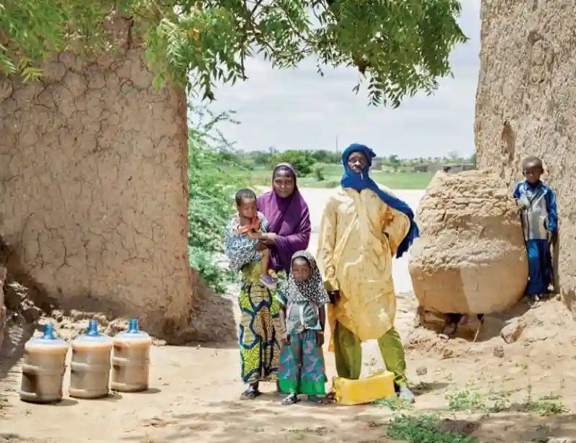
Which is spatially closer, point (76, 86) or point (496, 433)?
point (496, 433)

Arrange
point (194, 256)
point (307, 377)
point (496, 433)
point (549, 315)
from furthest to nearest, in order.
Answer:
point (194, 256) → point (549, 315) → point (307, 377) → point (496, 433)

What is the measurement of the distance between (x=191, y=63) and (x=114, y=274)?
13.1 ft

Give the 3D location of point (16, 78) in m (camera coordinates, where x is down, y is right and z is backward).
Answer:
(-1.20, -2.28, -8.55)

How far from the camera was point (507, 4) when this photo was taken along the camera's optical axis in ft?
28.6

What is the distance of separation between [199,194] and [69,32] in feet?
14.2

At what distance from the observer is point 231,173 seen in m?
13.2

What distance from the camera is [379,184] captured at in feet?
22.3

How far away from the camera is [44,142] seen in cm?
860

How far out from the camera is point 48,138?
8602 mm

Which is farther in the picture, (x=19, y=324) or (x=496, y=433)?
(x=19, y=324)

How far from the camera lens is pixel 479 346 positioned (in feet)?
26.8

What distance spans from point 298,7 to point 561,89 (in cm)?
332

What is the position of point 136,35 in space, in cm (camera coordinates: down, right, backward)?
(-158, -129, -865)

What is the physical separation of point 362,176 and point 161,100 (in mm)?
2670

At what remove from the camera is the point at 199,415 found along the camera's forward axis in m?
6.38

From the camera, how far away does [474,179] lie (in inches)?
339

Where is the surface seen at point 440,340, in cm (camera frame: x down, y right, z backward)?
(100, 128, -853)

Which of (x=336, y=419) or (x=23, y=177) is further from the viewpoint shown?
(x=23, y=177)

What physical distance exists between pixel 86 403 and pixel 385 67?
9.53ft

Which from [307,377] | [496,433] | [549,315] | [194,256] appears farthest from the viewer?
[194,256]

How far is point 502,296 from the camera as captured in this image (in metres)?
8.33

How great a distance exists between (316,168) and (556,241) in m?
26.1
